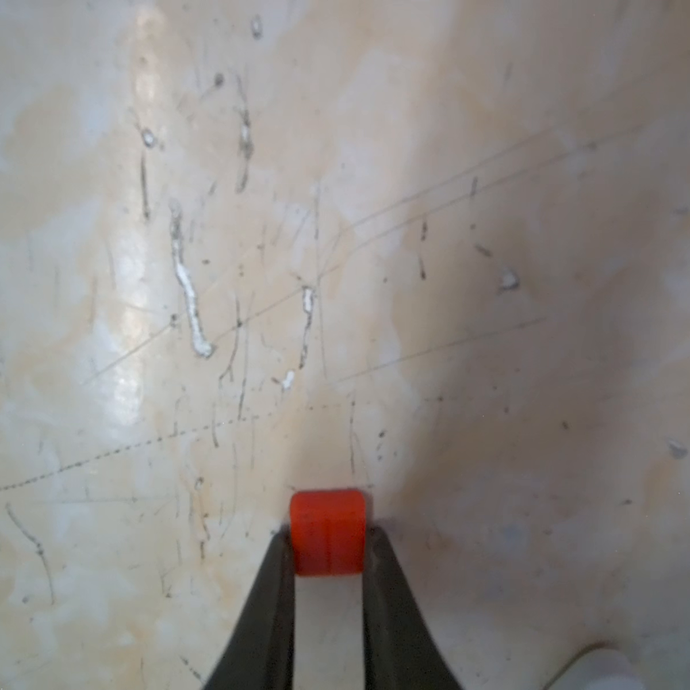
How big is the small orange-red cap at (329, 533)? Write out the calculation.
True span ≈ 2.0 cm
Edge pixels: (327, 489), (331, 576)
Apparent span = sqrt((331 - 327)^2 + (576 - 489)^2) = 87 px
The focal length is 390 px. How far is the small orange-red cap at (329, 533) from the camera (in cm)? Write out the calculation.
Distance = focal length * true span / apparent span = 390 * 2.0 / 87 = 9.0 cm
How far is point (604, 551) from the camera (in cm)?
9.9
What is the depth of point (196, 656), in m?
0.109
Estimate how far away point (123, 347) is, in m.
0.080
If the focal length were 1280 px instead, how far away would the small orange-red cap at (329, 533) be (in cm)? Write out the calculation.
Distance = focal length * true span / apparent span = 1280 * 2.0 / 87 = 29.4 cm
